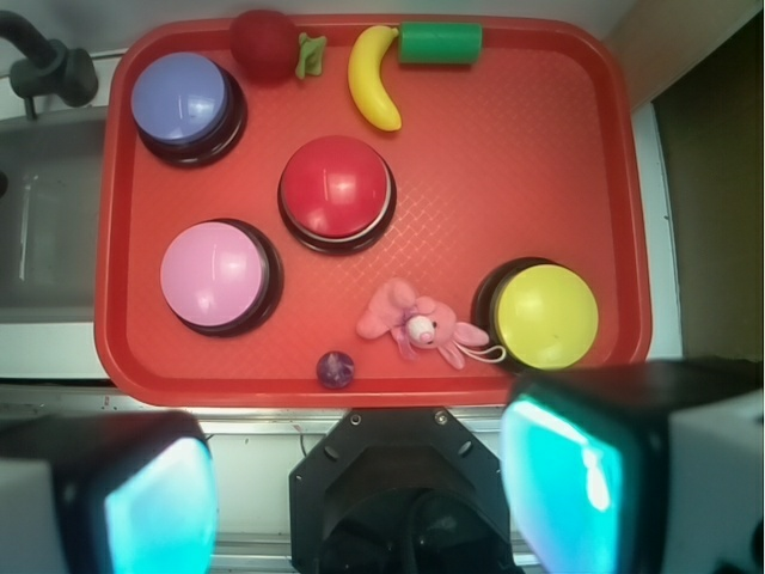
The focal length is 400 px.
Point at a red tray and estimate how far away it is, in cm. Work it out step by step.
Pixel: (510, 154)
Opposite edges: (101, 211), (641, 211)
Size in the image = 641 - 101 = 540 px
Real size ~ 40.8 cm
Distance = focal length * real size / size in the image = 400 * 40.8 / 540 = 30.2 cm
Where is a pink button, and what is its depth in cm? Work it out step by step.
Pixel: (213, 263)
Opposite edges: (179, 314), (244, 233)
Size in the image = sqrt((244 - 179)**2 + (314 - 233)**2) = 104 px
Real size ~ 6.8 cm
Distance = focal length * real size / size in the image = 400 * 6.8 / 104 = 26.2 cm
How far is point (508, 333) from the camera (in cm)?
25.9
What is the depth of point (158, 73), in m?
0.28
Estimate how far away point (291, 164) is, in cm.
26.9
